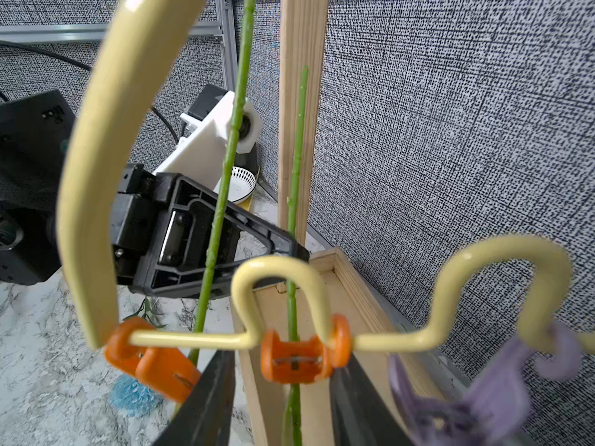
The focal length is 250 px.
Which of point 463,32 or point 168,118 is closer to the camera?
point 463,32

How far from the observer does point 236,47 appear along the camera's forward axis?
732mm

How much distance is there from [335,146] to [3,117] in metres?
0.477

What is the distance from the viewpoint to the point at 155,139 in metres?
0.761

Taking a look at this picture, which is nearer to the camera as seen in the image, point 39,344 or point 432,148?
point 432,148

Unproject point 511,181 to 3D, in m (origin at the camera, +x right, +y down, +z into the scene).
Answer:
(0.243, -0.044, 0.302)

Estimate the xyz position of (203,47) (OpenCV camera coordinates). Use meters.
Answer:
(-0.280, -0.484, 0.708)

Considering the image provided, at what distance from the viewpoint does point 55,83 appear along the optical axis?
0.570 m

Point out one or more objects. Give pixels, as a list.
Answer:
- stem [293, 231]
- orange clip [293, 371]

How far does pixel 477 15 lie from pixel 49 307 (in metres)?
0.778

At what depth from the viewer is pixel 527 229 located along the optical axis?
1.001ft

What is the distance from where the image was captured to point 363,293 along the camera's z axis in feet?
1.467

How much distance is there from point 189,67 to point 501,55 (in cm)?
74.7

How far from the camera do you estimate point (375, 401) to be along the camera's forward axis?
0.069 m

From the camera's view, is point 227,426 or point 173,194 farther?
point 173,194

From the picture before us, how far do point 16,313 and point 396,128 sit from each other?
0.744 metres

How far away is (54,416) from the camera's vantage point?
329 mm

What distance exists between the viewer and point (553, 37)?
0.787 ft
